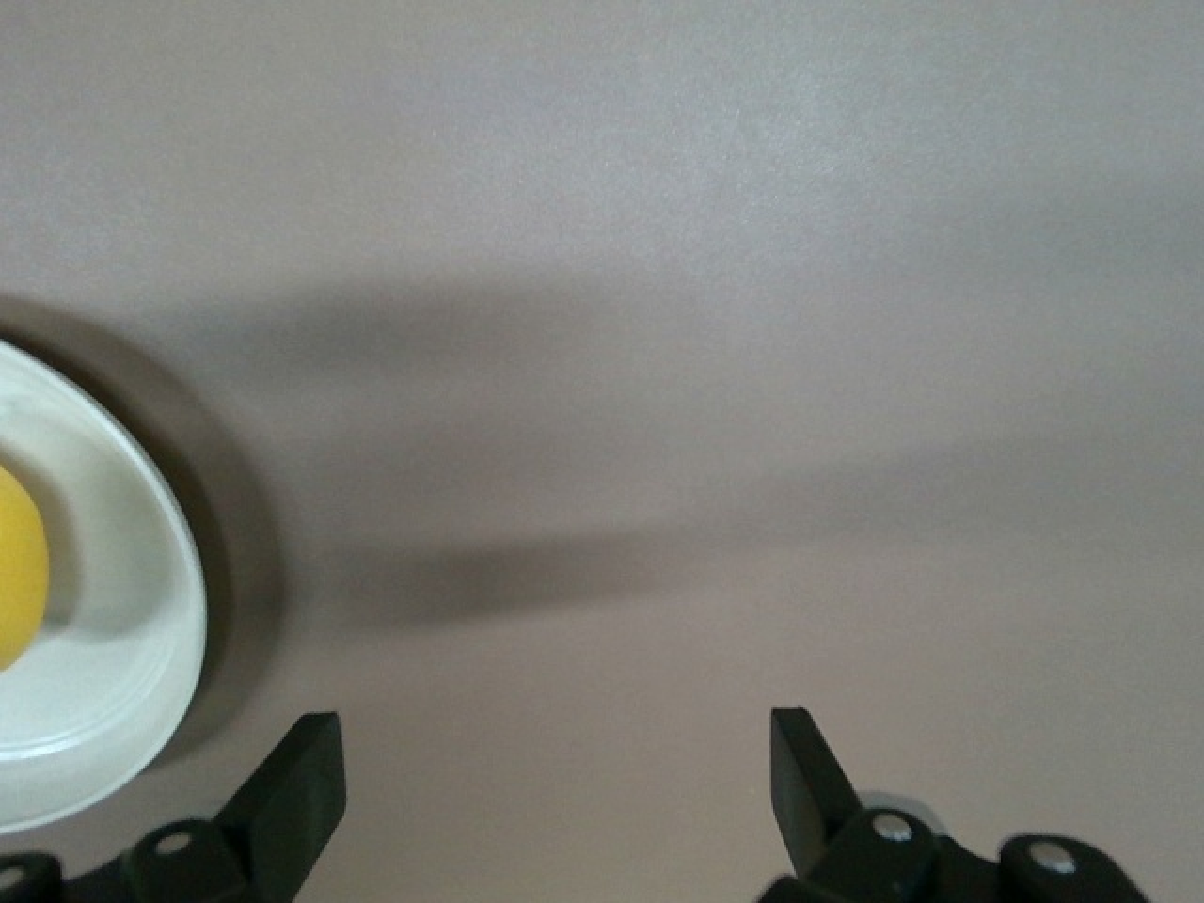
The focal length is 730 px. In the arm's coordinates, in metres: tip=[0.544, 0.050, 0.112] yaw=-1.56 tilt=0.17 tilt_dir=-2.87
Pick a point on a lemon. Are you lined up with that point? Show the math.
Lemon: pixel (15, 567)
Spot straight below the gripper: (560, 526)
Gap right in the image ≈ -0.175 m
Gap up in the image ≈ 0.006 m (measured in the arm's xy plane; from this camera angle, the point appears below the landing spot)
Image right, in the arm's axes = (cos(yaw), sin(yaw)) = (cos(-1.56), sin(-1.56)) = (0.011, -1.000)
Image up, in the arm's axes = (-sin(yaw), cos(yaw)) = (1.000, 0.011)
Move = gap right × image right + gap up × image up = -0.175 × (0.011, -1.000) + 0.006 × (1.000, 0.011) = (0.004, 0.175) m
Goal = tip + move = (0.544, 0.050) + (0.004, 0.175) = (0.548, 0.225) m
Length of the move = √(0.004² + 0.175²) = 0.175 m
Lined up (within 0.02 m)? 0.175 ≥ 0.02, so no
